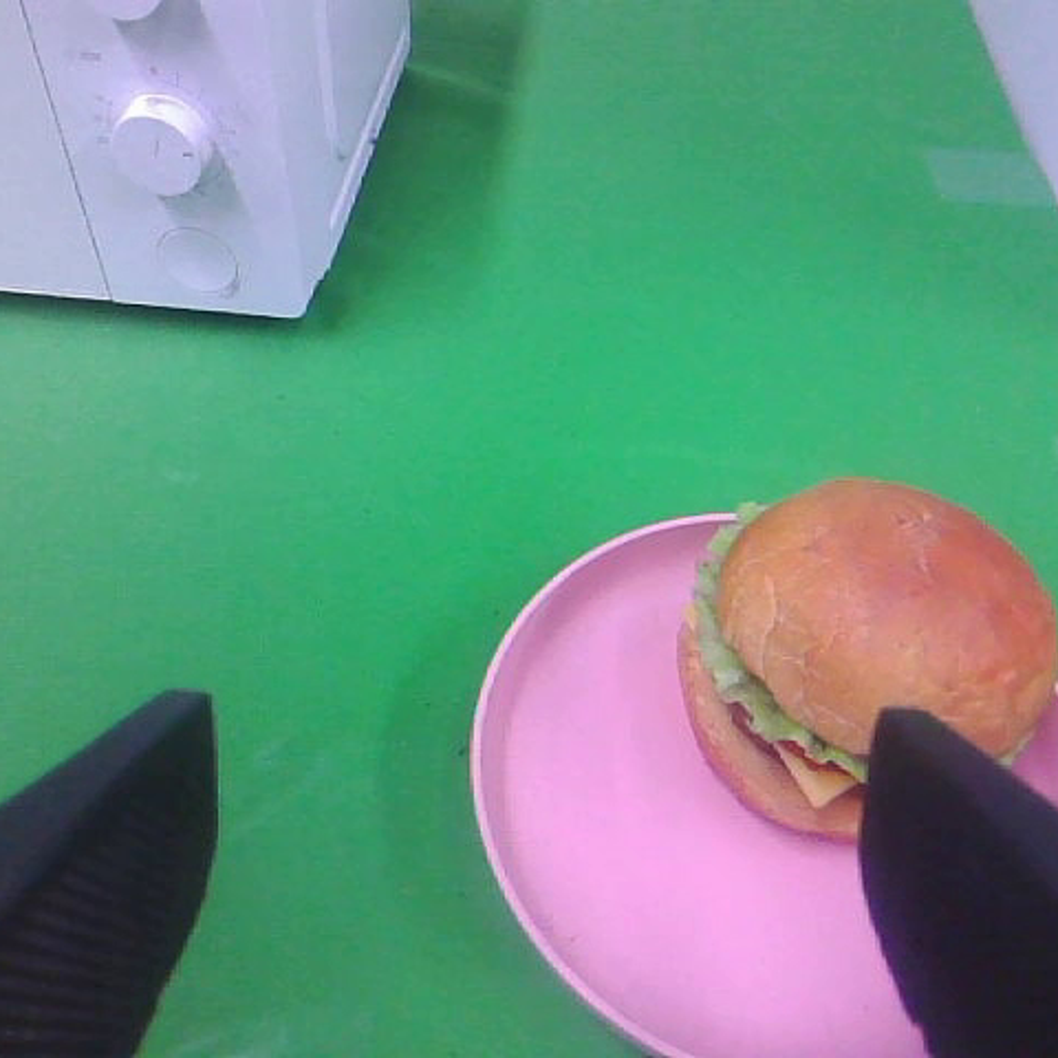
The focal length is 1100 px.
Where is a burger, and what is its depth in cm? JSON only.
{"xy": [867, 640], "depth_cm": 31.1}
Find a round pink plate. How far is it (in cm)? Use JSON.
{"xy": [598, 847], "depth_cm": 36.6}
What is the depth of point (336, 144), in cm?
52.7
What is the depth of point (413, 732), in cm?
39.6
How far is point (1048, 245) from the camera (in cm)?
60.4
